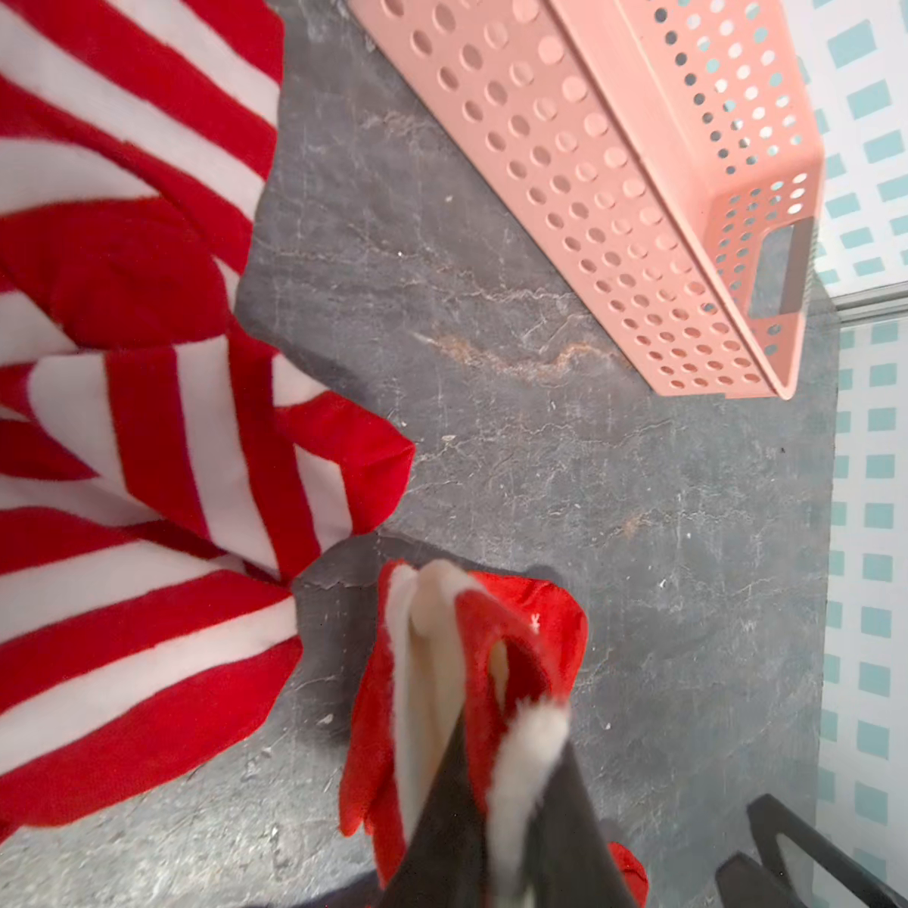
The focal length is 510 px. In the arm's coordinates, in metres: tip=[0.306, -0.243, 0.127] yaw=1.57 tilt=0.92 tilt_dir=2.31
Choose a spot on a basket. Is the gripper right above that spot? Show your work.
Basket: pixel (586, 86)
Spot straight below the gripper: (294, 629)
Error right in the picture ~ 0.075 m
Error up in the picture ~ 0.181 m
Picture right, in the arm's axes = (cos(yaw), sin(yaw)) = (cos(1.57), sin(1.57)) = (0.001, 1.000)
Picture up, in the arm's axes = (-sin(yaw), cos(yaw)) = (-1.000, 0.001)
Move = error right * picture right + error up * picture up = 0.075 * (0.001, 1.000) + 0.181 * (-1.000, 0.001) = (-0.181, 0.075) m
Target = tip + move = (0.306, -0.243) + (-0.181, 0.075) = (0.125, -0.168) m
Distance to move = sqrt((-0.181)**2 + 0.075**2) = 0.196 m
Lined up (within 0.02 m)? 0.196 >= 0.02, so no
